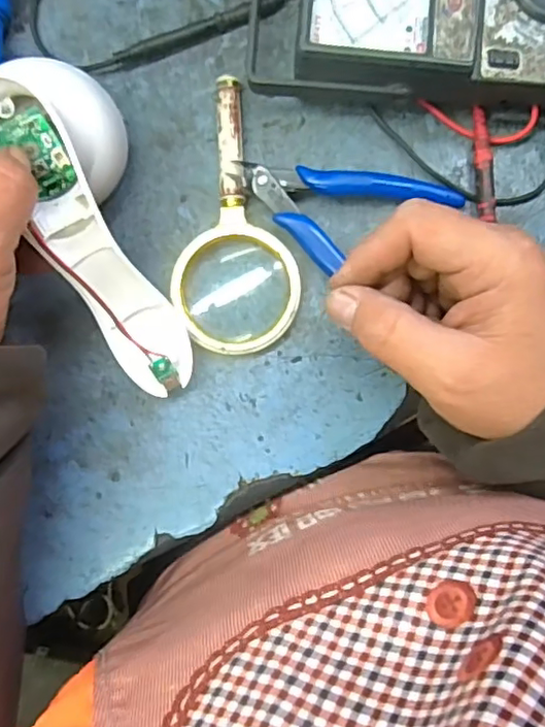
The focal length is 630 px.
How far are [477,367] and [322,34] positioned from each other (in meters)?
0.183

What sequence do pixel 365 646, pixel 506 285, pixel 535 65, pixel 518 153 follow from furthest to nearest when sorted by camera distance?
pixel 518 153, pixel 535 65, pixel 506 285, pixel 365 646

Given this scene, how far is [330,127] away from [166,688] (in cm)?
28.4

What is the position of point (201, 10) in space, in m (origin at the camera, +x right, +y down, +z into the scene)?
(-0.040, -0.202, 0.354)

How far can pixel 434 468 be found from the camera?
0.342 m

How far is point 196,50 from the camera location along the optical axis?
35.5 cm

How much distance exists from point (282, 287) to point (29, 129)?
14.3 centimetres

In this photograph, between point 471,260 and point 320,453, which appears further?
point 320,453

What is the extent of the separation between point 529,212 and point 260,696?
10.77 inches

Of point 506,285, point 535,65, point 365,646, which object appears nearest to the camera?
point 365,646

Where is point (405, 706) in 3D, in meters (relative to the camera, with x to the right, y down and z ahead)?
(0.040, 0.102, 0.188)

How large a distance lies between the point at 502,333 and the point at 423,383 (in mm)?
36

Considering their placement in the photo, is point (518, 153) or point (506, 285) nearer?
point (506, 285)

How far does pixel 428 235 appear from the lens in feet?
0.801

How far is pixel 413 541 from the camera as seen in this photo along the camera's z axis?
244 mm

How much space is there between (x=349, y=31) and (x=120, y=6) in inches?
5.66

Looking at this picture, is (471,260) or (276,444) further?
(276,444)

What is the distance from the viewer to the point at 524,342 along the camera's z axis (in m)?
0.244

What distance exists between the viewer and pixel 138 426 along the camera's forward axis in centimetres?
34.5

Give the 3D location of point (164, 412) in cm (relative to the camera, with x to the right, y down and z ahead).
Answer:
(-5.8, 2.6, 34.4)

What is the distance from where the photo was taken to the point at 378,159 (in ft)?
1.129

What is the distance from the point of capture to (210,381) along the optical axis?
1.128 ft

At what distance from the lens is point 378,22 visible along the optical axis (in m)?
0.304
